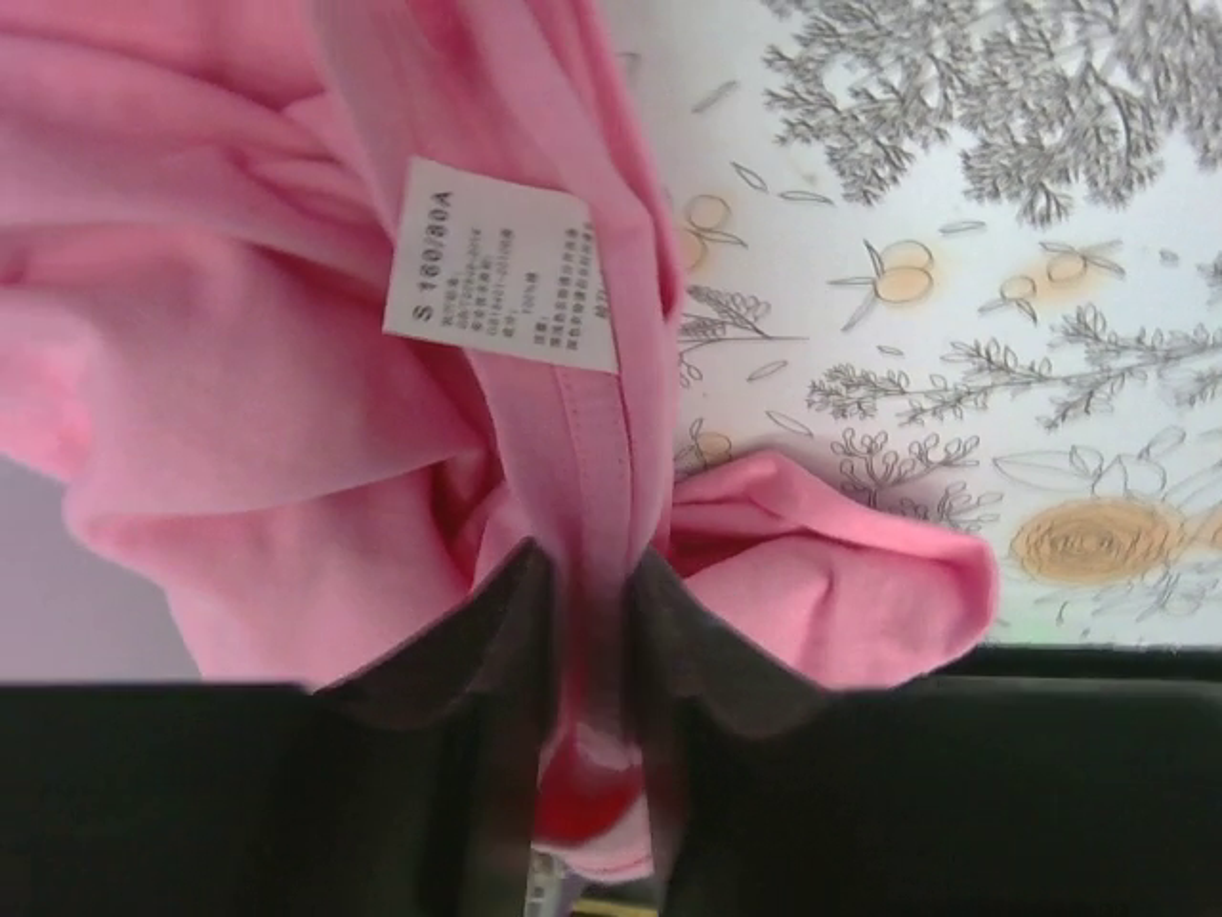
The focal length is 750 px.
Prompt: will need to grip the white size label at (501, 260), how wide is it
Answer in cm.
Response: Probably around 3.5 cm.

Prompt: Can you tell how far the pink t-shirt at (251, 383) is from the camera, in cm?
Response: 14.3 cm from the camera.

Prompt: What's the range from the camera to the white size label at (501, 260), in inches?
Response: I'd estimate 4.9 in.

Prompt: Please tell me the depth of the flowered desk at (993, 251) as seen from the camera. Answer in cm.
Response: The flowered desk at (993, 251) sits about 14.8 cm away.

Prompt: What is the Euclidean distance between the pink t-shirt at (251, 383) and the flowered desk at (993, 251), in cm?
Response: Roughly 14.8 cm in a straight line.

